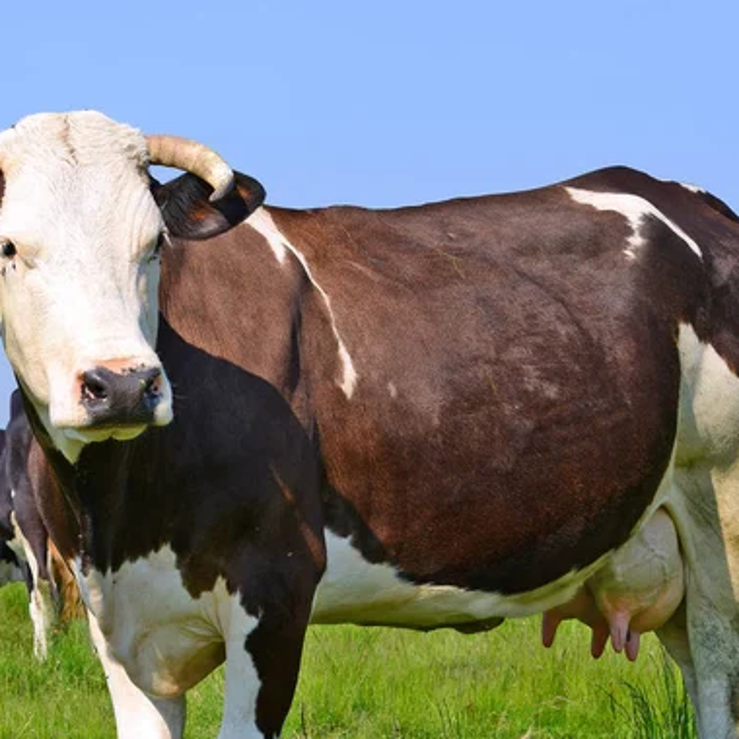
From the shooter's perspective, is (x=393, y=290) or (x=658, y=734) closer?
(x=393, y=290)

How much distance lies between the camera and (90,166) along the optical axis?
4750 millimetres

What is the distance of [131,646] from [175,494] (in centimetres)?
55

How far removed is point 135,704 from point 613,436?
1872 mm

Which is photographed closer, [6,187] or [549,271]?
[6,187]

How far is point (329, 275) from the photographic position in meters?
5.44

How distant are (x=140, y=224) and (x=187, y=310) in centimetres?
46

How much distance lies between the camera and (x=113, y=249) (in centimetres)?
460

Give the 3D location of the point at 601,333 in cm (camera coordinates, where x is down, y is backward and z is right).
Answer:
(-13, -596, 82)

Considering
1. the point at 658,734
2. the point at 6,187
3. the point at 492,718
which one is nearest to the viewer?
the point at 6,187

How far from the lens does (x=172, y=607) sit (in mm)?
4983

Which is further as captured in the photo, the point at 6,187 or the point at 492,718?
the point at 492,718

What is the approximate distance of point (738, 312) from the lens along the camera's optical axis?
645cm

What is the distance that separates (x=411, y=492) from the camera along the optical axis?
208 inches

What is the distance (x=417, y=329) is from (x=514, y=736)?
3639 millimetres

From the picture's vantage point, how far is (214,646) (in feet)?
16.8

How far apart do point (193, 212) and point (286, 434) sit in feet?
2.35

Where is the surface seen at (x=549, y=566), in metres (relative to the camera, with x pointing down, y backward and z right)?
(0.67, -5.73, 0.61)

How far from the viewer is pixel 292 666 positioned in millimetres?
4905

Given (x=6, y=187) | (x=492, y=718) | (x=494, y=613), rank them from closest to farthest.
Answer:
(x=6, y=187) → (x=494, y=613) → (x=492, y=718)

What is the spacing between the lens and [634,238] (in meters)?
6.28

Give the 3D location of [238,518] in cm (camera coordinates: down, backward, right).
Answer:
(43, -490, -38)

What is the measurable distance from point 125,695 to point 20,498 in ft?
31.2
